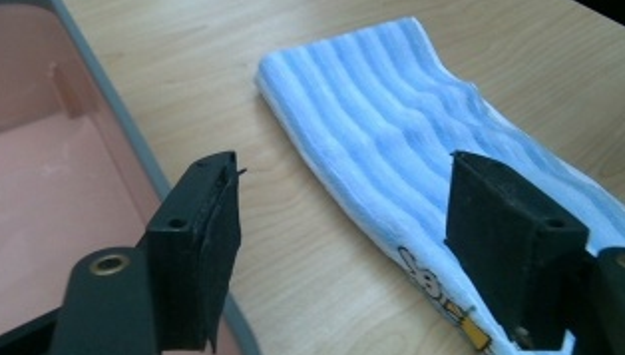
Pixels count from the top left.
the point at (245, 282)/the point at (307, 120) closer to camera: The point at (245, 282).
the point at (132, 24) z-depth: 35 cm.
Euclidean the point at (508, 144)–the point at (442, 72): 7 cm.
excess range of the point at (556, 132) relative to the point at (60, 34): 7 cm.
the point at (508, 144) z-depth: 26 cm.
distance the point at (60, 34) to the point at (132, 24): 13 cm.
